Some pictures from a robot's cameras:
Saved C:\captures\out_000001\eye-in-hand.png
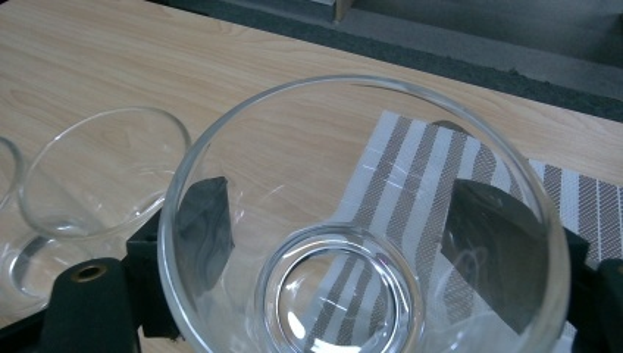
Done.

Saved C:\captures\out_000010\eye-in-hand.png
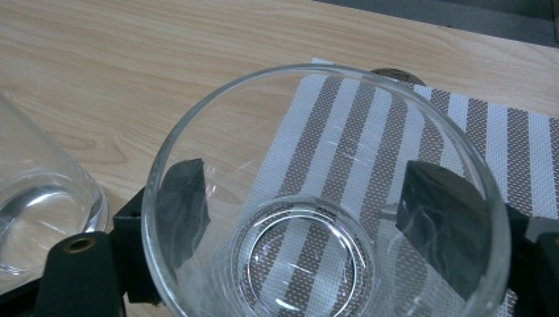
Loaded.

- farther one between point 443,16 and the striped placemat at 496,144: Point 443,16.
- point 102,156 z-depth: 6.6 inches.
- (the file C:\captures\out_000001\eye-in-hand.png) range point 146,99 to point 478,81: 47.7 inches.
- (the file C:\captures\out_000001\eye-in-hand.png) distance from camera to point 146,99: 11.4 inches.
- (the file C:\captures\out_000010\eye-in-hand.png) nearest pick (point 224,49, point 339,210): Point 339,210.
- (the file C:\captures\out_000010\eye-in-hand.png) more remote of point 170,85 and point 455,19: Point 455,19.
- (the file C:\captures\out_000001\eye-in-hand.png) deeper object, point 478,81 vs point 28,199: Point 478,81.
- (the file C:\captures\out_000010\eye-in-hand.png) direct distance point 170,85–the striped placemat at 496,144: 8.1 inches.
